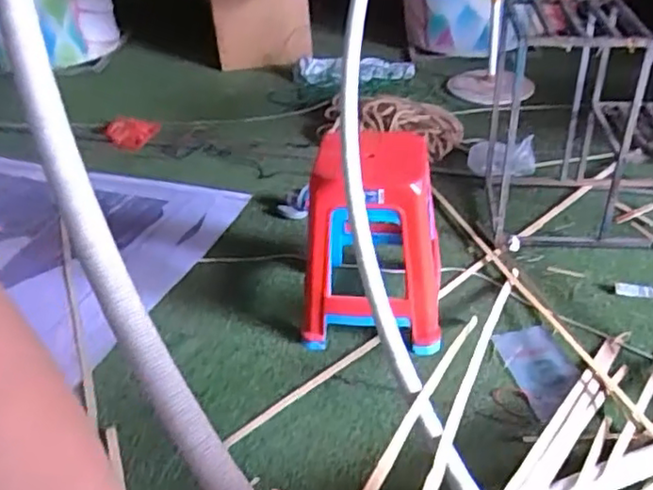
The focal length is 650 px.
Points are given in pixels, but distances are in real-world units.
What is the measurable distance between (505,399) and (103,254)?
46.56 inches

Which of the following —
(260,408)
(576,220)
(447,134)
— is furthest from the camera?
(447,134)

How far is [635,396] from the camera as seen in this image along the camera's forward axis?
1.56 meters

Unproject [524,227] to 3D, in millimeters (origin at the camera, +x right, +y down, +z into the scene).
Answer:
(709, -63, 2291)

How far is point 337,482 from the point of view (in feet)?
4.72

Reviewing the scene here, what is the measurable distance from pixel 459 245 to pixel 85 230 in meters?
1.63

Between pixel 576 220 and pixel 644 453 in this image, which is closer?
pixel 644 453

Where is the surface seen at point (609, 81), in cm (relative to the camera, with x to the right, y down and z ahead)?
(97.9, -56.7, 219.5)

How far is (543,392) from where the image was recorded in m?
1.60

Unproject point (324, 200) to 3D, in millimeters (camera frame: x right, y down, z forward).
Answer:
(-4, -106, 1539)

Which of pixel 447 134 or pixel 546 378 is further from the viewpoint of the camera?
pixel 447 134

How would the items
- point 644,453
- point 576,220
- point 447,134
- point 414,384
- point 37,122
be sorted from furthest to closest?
1. point 447,134
2. point 576,220
3. point 644,453
4. point 414,384
5. point 37,122

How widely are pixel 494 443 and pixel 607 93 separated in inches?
53.54

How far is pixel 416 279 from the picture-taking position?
169.5 cm

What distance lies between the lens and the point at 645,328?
1.79 m

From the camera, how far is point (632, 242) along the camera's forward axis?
214.6 cm

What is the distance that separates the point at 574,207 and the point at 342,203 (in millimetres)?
1186

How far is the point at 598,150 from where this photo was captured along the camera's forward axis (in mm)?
2487

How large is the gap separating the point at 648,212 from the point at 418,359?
3.879ft

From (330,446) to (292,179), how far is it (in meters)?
1.26

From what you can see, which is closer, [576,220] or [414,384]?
[414,384]

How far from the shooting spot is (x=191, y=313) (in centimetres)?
188.5

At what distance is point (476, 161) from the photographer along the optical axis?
8.234ft
